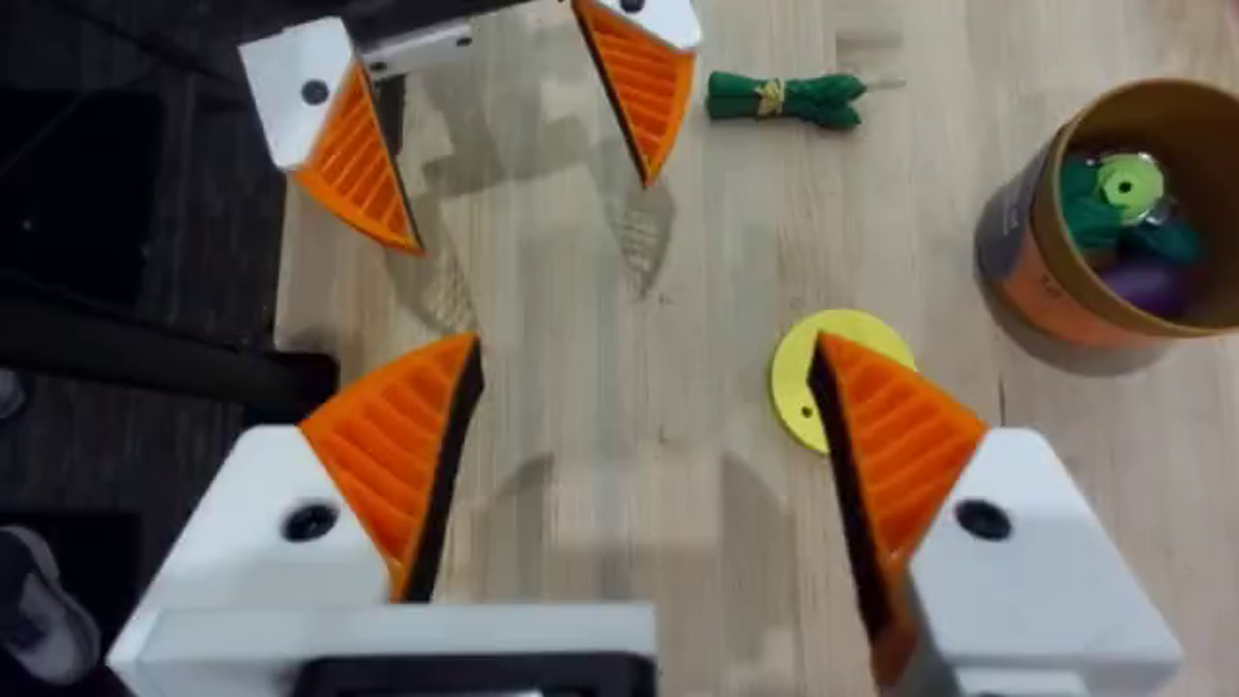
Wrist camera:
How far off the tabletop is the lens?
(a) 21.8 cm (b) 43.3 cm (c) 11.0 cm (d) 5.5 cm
(b) 43.3 cm
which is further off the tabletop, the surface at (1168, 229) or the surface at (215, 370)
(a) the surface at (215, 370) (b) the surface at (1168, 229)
(a) the surface at (215, 370)
